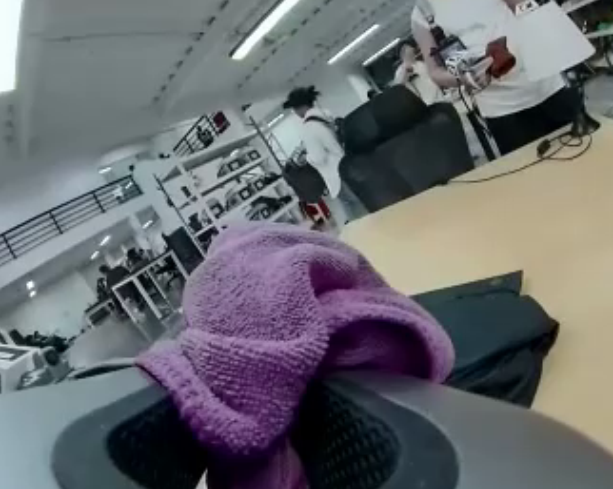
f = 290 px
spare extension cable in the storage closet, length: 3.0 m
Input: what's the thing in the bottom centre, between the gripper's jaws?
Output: It's a crumpled purple cloth that looks like a towel.
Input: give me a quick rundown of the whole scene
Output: The gripper is holding a purple cloth next to a light wood-coloured table with a dark folded item on it. Behind that is a large, bright indoor workspace with shelves, a black chair and a few people. The view is tilted, with strip lights on the ceiling and a railing on the left.
Input: What's the 3D distance the point near (482, 320) to the surface at (29, 94)? Measure in cm. Answer in JSON.
Output: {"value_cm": 295.0}
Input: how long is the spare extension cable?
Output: The spare extension cable is 3.0 m long.
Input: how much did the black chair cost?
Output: Can't tell from the photo.
